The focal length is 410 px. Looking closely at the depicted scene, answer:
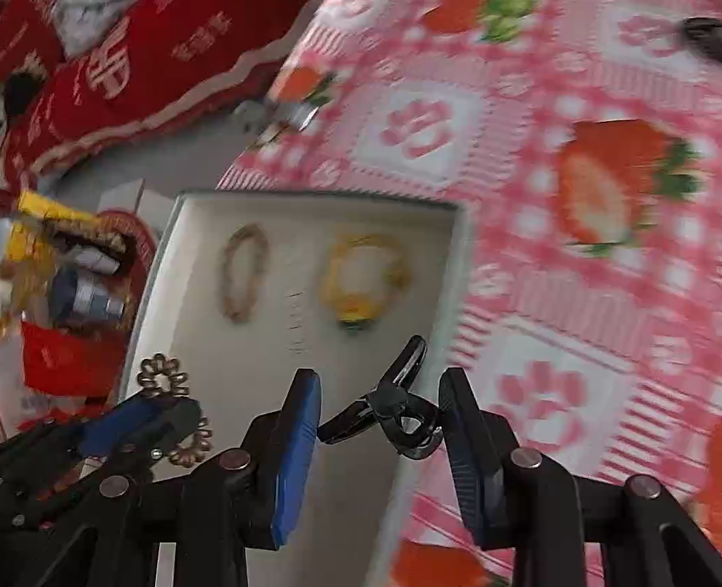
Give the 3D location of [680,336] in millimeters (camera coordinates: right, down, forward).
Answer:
(147, 21, 148)

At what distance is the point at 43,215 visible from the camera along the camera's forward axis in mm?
505

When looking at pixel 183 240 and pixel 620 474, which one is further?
pixel 183 240

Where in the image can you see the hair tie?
[163,374]

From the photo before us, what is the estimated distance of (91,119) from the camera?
1174 mm

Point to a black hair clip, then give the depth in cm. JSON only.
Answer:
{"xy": [396, 411], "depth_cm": 11.7}

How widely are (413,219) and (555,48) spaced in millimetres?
154

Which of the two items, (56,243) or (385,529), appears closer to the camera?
(385,529)

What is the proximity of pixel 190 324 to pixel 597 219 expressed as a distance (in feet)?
0.88

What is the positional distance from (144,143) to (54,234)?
106.2 centimetres

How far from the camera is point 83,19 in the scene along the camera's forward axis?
94.1 centimetres

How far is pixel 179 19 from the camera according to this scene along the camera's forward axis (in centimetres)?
83.6

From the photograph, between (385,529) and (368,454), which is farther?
(368,454)

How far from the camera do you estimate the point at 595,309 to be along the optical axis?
17.1cm

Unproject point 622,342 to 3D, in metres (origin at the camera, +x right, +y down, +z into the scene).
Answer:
(0.120, 0.024, 0.162)

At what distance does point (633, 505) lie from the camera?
56mm

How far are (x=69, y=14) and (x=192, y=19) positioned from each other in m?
0.64

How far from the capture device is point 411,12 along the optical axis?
271 millimetres

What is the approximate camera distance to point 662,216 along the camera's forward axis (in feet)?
0.53
